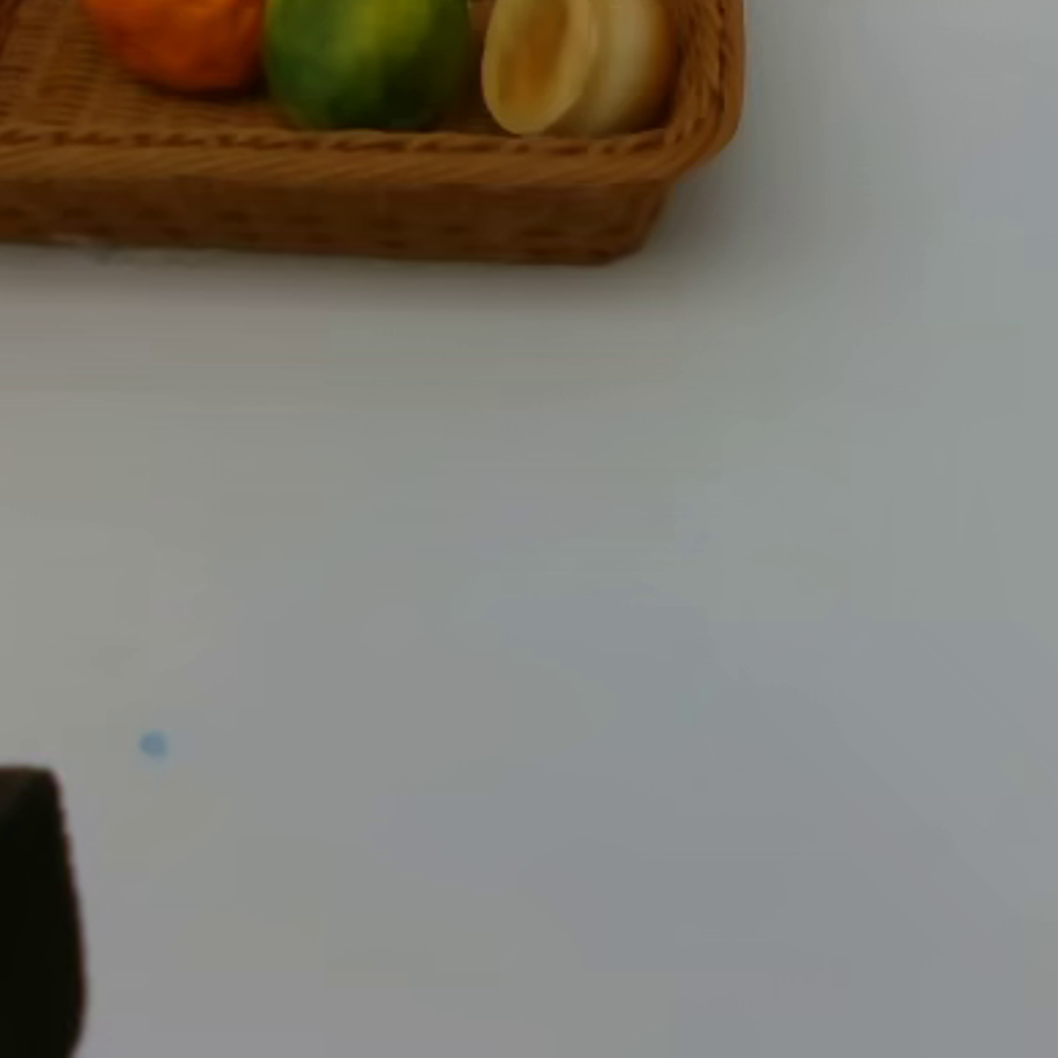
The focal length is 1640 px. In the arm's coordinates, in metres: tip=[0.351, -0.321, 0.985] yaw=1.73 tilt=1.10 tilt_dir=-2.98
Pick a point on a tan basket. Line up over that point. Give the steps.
Tan basket: at (293, 198)
Going straight down, the gripper lands: below the image
Gap right in the image ≈ -0.118 m
Gap up in the image ≈ 0.324 m
Image right, in the arm's axes = (cos(yaw), sin(yaw)) = (cos(1.73), sin(1.73)) = (-0.159, 0.987)
Image up, in the arm's axes = (-sin(yaw), cos(yaw)) = (-0.987, -0.159)
Move = gap right × image right + gap up × image up = -0.118 × (-0.159, 0.987) + 0.324 × (-0.987, -0.159) = (-0.301, -0.168) m
New position = tip + move = (0.351, -0.321) + (-0.301, -0.168) = (0.050, -0.489) m
Distance to move = √((-0.301)² + (-0.168)²) = 0.345 m
Lined up before moving (within 0.02 m)? 0.345 ≥ 0.02, so no
